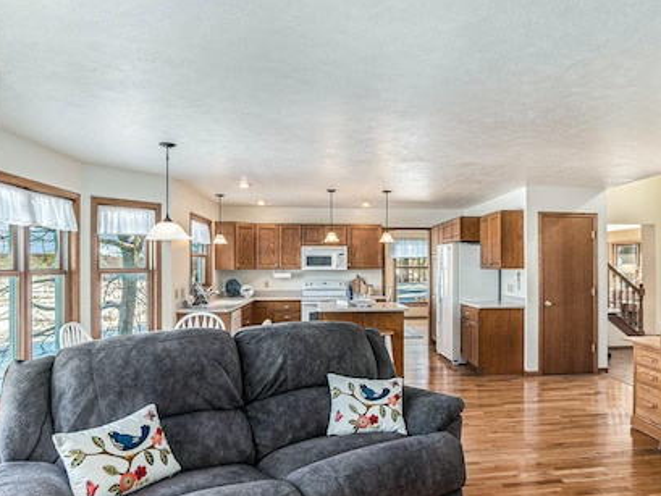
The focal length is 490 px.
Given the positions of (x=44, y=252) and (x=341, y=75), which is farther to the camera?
(x=44, y=252)

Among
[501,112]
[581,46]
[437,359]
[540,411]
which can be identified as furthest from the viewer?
[437,359]

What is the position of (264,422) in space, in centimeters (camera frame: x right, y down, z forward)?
(-36, 97, 267)

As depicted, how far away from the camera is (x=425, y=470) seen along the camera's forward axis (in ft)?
7.64

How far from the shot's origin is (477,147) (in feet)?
14.0

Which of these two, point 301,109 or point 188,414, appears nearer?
point 188,414

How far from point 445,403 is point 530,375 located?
3897mm

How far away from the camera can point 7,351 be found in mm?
4071

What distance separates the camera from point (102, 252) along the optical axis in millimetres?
5343

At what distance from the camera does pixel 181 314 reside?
5.89 m

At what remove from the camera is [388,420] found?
2.73 m

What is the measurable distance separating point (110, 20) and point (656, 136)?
383cm

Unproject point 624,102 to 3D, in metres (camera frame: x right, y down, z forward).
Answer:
(1.90, -0.93, 3.02)

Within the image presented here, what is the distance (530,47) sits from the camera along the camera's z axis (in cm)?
234

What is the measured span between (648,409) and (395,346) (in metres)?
2.66

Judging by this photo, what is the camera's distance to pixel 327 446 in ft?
8.25

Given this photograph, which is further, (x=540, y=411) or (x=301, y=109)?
(x=540, y=411)

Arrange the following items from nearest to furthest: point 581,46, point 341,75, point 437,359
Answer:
1. point 581,46
2. point 341,75
3. point 437,359

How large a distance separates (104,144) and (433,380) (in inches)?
174

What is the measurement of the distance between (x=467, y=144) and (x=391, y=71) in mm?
1694

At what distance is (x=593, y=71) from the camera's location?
258cm

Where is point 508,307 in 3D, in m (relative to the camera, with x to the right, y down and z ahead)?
(2.34, 0.79, 6.12)

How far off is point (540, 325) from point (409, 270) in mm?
5391
